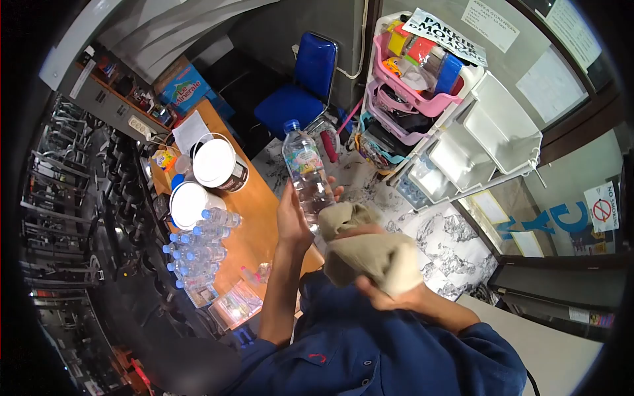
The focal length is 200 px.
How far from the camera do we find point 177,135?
100.6 cm

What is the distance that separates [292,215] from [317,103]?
1.236 meters

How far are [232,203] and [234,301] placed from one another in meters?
0.464

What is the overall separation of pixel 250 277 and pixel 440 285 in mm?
1649

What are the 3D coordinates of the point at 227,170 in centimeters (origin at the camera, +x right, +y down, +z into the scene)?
(-37.5, -11.0, 70.6)

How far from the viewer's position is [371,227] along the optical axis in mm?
248

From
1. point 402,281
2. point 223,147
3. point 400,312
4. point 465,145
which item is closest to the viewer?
point 402,281

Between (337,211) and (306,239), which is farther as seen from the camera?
(306,239)

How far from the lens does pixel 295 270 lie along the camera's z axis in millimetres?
394

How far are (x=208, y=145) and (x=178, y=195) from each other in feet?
0.840

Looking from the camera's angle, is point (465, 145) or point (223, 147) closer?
point (223, 147)

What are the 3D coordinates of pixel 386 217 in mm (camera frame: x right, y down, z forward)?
(498, 144, 1641)

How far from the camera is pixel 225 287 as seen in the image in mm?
812

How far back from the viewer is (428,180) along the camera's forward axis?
1.275m

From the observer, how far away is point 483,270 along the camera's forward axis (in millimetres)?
1556

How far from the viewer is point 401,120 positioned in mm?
921

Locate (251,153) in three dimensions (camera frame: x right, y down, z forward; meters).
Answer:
(-0.691, -0.430, 1.755)

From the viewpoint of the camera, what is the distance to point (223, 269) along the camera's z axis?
2.768 ft

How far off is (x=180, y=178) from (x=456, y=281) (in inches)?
89.29

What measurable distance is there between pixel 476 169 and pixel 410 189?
1.956 feet

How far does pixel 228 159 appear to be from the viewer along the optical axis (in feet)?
2.300

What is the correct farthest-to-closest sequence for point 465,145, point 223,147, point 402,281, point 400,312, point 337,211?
1. point 465,145
2. point 223,147
3. point 400,312
4. point 337,211
5. point 402,281

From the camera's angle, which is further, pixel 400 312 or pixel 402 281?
pixel 400 312
